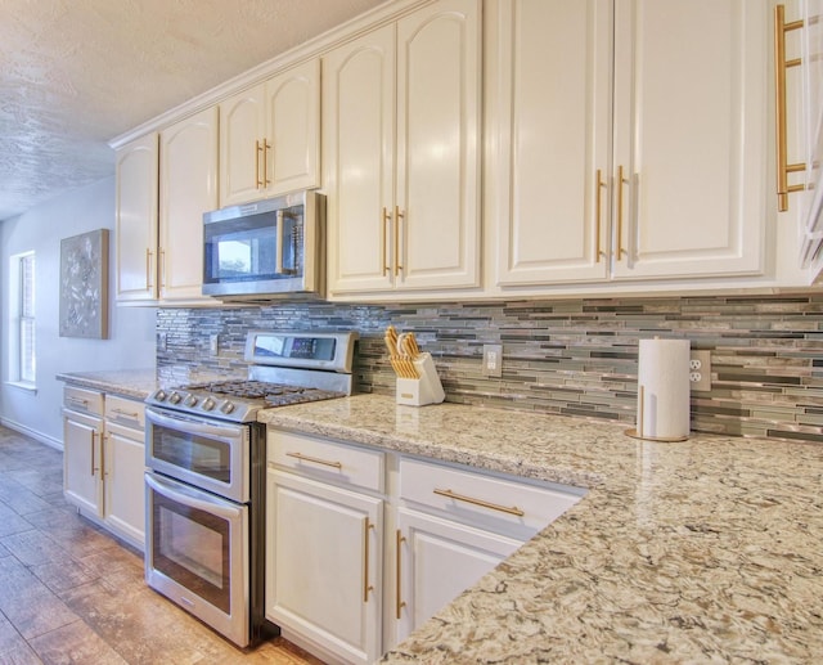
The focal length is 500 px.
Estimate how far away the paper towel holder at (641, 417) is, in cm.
142.2
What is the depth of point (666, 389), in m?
1.396
